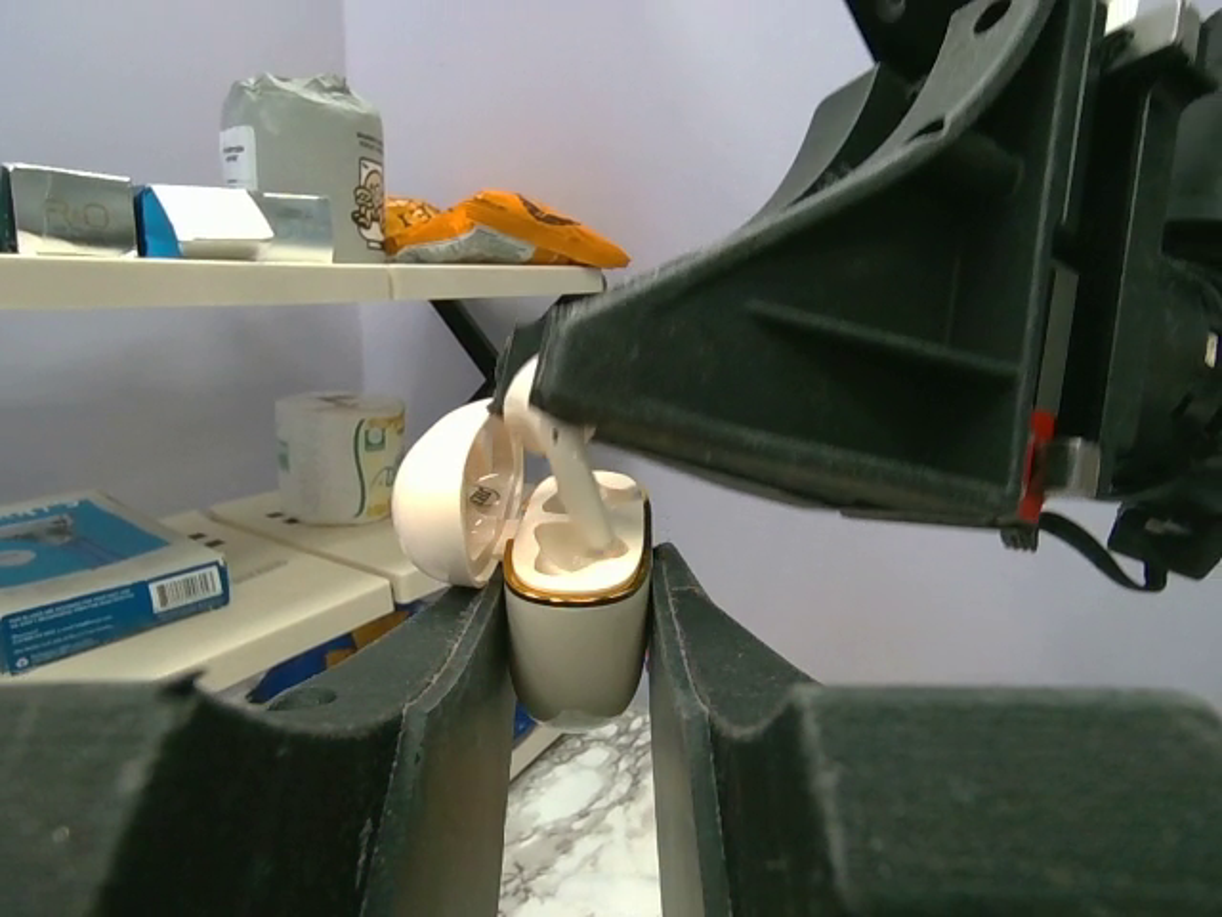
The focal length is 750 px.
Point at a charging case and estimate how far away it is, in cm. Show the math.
Location: (464, 520)
Edge pixels: (443, 417), (641, 672)
Size in pixels = √((641 - 443)² + (672 - 417)²) = 323 px
True size ≈ 5.1 cm
Distance from the camera = focal length × true size / size in pixels = 750 × 5.1 / 323 = 11.8 cm
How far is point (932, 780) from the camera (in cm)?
3.1
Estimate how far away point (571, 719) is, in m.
0.12
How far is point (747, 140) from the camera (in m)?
0.65
